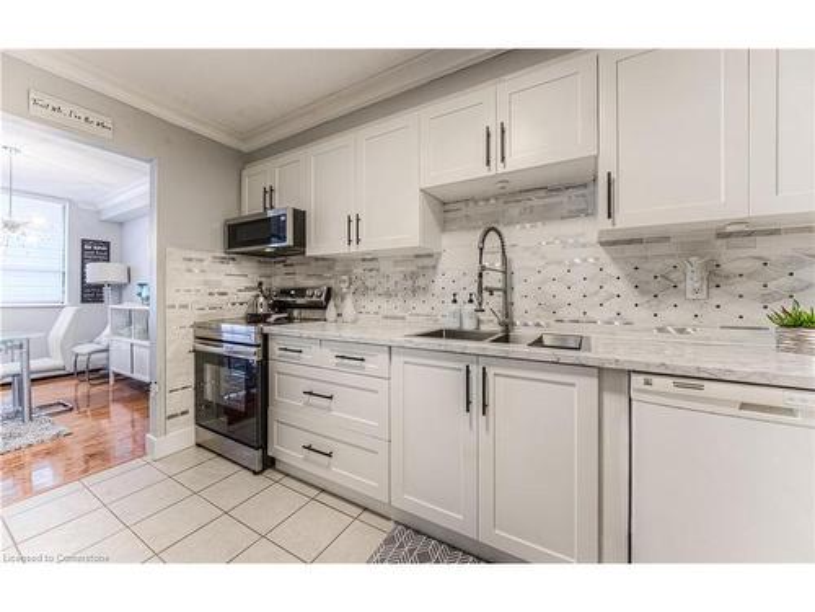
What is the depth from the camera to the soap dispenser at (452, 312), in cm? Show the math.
Edge pixels: (453, 292), (453, 328)
Physical size parallel to the image plane ≈ 21.9 cm
Size in the image = 328 − 292 = 36 px
Focal length ≈ 330 px
Depth = focal length × physical size ÷ size in the image = 330 × 21.9 ÷ 36 = 200.7 cm
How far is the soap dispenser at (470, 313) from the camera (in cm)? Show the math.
Edge pixels: (469, 293), (469, 329)
Physical size parallel to the image plane ≈ 21.2 cm
Size in the image = 329 − 293 = 36 px
Depth = focal length × physical size ÷ size in the image = 330 × 21.2 ÷ 36 = 194.3 cm
